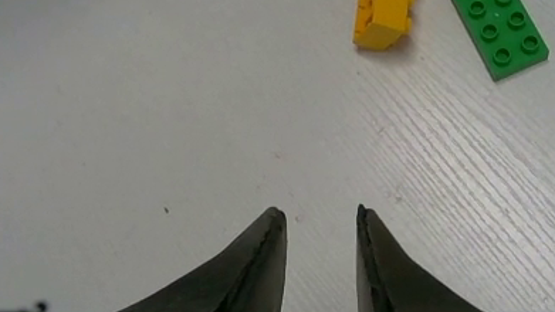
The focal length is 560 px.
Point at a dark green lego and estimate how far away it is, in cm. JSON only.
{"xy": [500, 24], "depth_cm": 30.6}
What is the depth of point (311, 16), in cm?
34.6
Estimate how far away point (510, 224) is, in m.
0.288
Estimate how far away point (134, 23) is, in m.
0.377
